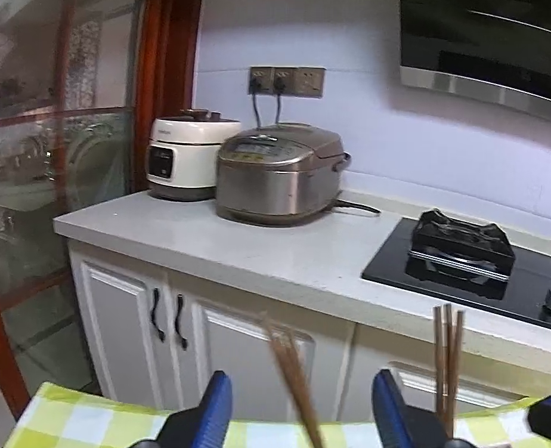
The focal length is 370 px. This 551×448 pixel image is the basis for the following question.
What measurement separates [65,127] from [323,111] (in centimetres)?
79.2

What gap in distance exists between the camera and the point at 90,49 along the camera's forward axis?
3.246ft

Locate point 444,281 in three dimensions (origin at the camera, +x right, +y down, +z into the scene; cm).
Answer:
(28.8, 9.1, 57.6)

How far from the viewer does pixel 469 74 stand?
0.772 metres

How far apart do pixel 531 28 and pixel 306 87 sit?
0.674 metres

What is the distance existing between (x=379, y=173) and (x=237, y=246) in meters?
0.551

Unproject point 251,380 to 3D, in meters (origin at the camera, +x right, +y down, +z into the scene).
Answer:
(-0.050, 0.308, 0.683)

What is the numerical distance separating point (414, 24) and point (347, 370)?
30.89 inches

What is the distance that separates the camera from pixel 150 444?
0.071m

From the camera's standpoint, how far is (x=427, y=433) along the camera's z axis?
0.076 meters

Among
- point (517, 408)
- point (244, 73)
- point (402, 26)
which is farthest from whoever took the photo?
point (244, 73)

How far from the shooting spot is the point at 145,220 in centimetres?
83.8

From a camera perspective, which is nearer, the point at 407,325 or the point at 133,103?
the point at 407,325

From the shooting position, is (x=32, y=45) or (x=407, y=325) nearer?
(x=407, y=325)

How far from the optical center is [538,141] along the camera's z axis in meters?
0.808

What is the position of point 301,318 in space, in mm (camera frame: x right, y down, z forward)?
(42, 155, 593)

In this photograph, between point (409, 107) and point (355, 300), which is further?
point (409, 107)

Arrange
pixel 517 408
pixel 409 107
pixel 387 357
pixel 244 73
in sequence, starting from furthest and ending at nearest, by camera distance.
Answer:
pixel 244 73
pixel 409 107
pixel 387 357
pixel 517 408

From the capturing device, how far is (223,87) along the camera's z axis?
3.984 ft

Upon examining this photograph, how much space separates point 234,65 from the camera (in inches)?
46.45

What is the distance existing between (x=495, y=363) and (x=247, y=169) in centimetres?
59.4

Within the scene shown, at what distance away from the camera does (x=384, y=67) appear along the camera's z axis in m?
0.967

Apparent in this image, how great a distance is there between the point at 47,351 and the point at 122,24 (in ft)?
3.699
